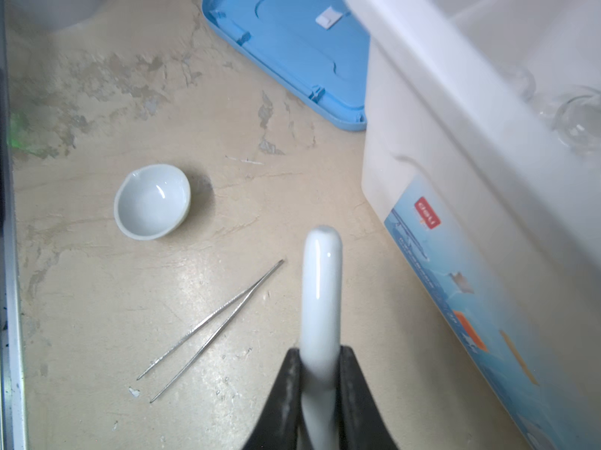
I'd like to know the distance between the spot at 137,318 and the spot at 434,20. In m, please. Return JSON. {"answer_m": 0.266}
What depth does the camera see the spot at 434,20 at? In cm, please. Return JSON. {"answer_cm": 6.1}
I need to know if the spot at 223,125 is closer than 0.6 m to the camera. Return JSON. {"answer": true}
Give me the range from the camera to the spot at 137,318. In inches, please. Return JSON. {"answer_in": 8.9}
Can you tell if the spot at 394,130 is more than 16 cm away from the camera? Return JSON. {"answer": false}
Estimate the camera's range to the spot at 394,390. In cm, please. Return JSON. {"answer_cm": 19.2}
